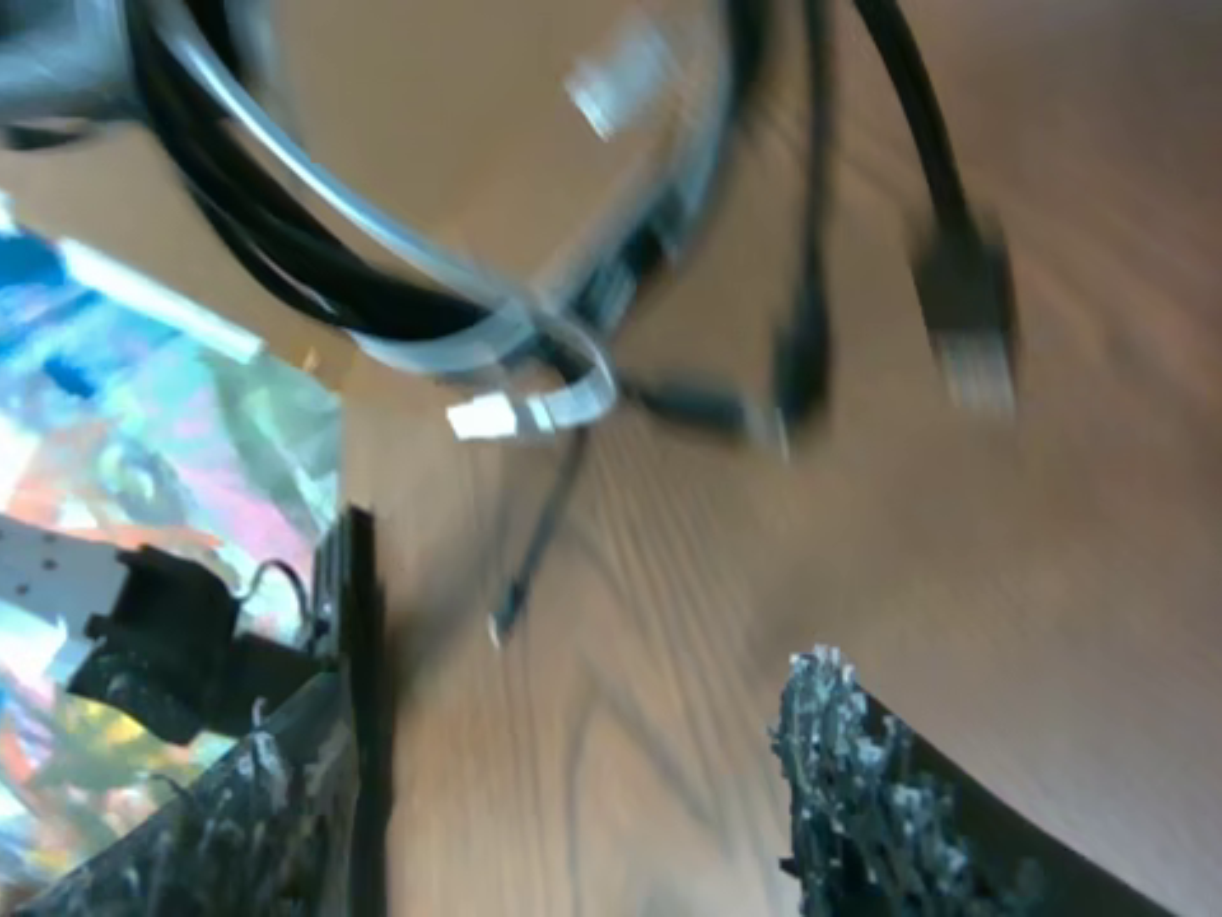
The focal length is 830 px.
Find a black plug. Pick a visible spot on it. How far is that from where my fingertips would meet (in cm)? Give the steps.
Where the fingertips would meet: at (545, 758), depth ≈ 9.5 cm
Black plug: at (966, 296), depth ≈ 28.2 cm
Forward = object depth - fingertip depth = 28.2 - 9.5 = 18.7 cm
Right of the fingertips ≈ 14.4 cm
Down from the fingertips ≈ -8.9 cm
Distance = √(forward² + right² + down²) = √(18.7² + 14.4² + (-8.9)²) = 25.2 cm
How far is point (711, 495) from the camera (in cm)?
34.6
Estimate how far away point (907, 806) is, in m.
0.07
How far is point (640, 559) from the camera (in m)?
0.36
